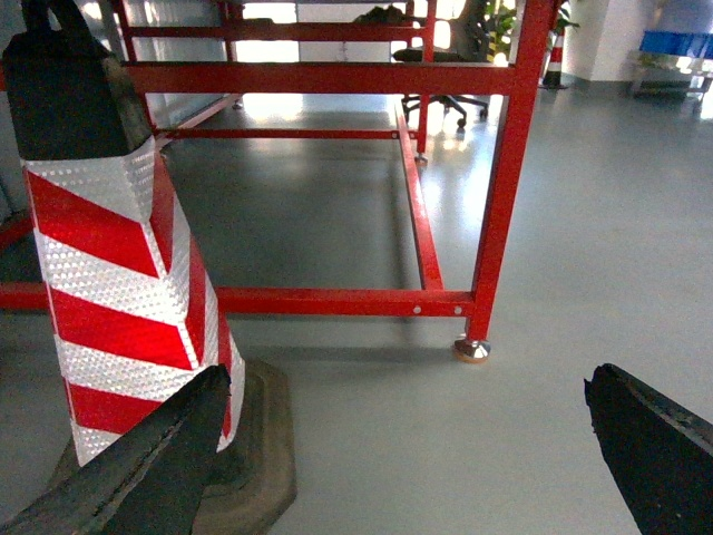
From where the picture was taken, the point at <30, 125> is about seventeen inches away.
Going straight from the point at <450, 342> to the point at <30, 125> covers thirty-two inches.
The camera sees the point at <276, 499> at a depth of twenty-six inches.
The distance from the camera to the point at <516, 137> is twenty-eight inches.
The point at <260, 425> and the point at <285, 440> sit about two inches from each other.
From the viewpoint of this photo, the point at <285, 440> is twenty-nine inches away.
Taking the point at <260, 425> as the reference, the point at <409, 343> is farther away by nine inches.
